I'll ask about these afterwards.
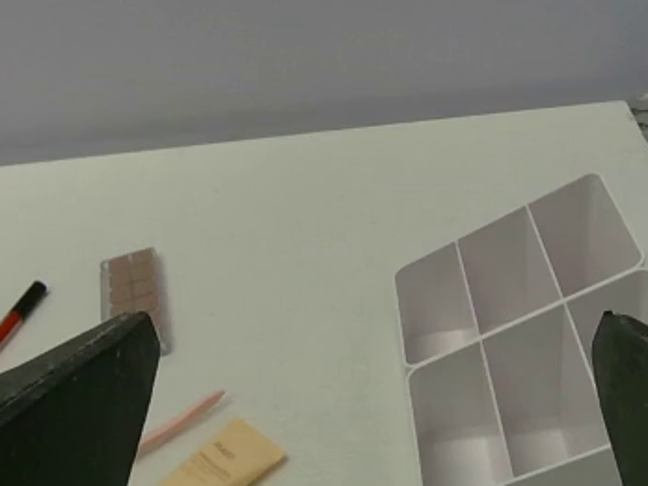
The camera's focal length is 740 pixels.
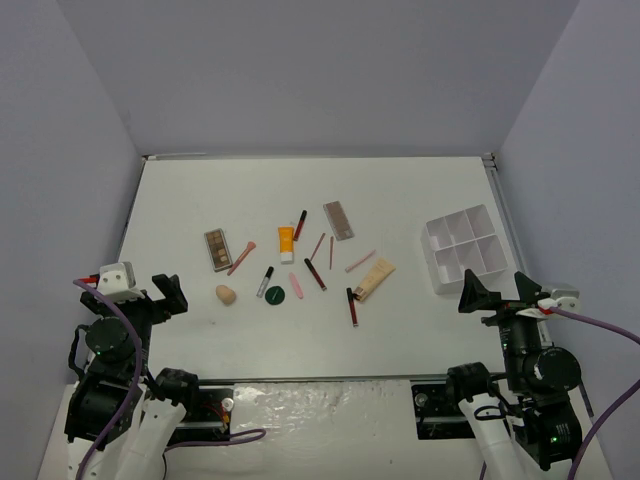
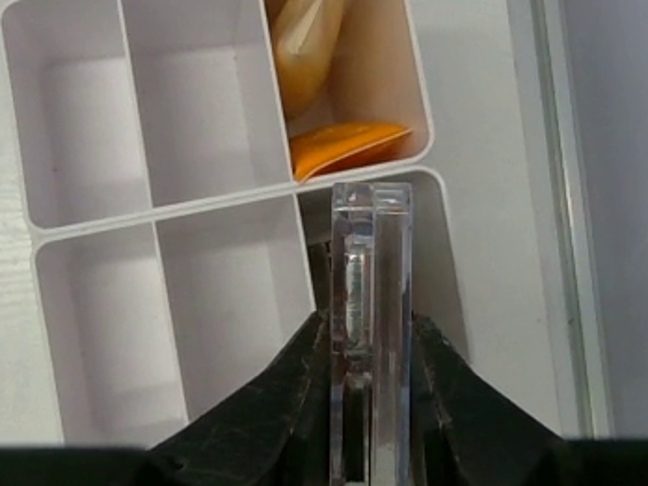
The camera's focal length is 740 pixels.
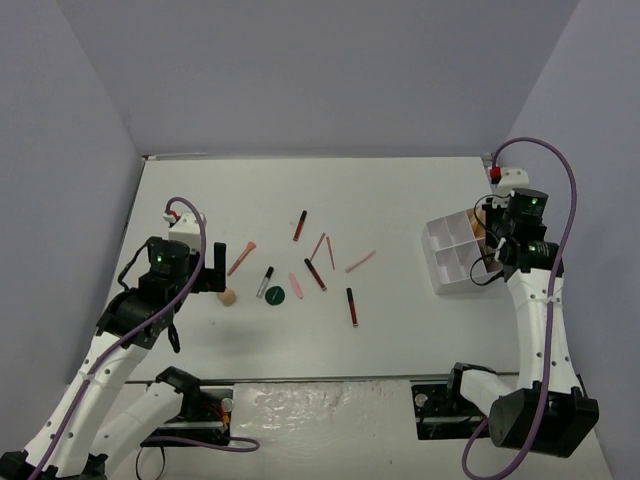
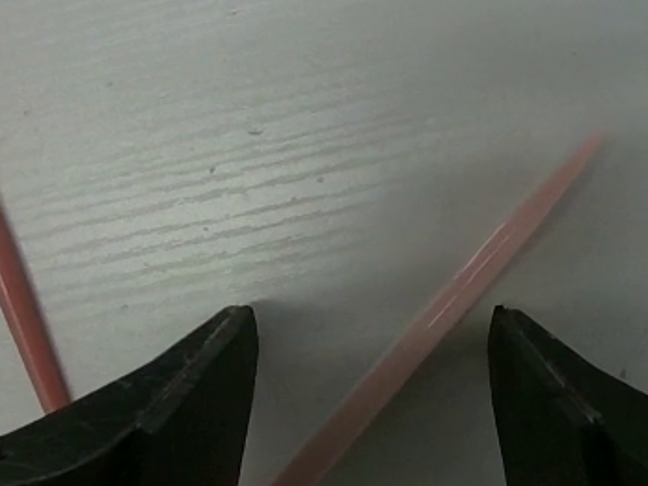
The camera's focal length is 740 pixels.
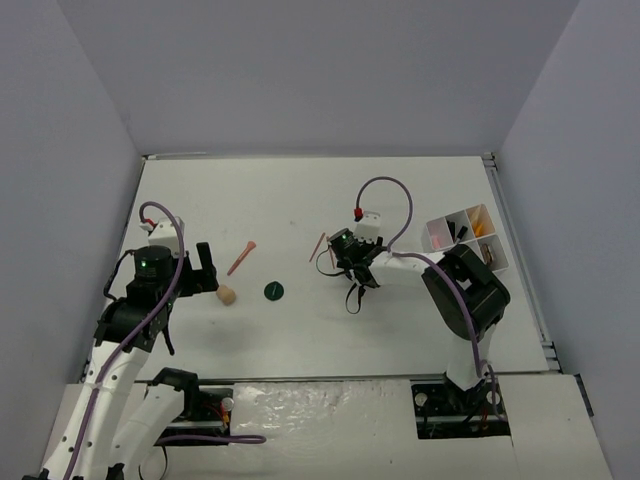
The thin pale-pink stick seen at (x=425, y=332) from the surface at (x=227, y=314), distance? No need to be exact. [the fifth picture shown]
They're about 4 centimetres apart.

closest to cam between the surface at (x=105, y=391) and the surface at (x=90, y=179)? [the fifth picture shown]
The surface at (x=105, y=391), I think.

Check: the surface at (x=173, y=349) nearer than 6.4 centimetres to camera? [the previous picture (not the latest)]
no

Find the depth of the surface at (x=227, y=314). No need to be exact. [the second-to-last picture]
About 14 centimetres from the camera.

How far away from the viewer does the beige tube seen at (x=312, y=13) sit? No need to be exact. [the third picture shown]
That's 24 centimetres.

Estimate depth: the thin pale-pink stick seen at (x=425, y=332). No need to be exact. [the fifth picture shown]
The depth is 15 centimetres.

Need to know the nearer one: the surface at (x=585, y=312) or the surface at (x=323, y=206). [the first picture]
The closer one is the surface at (x=585, y=312).

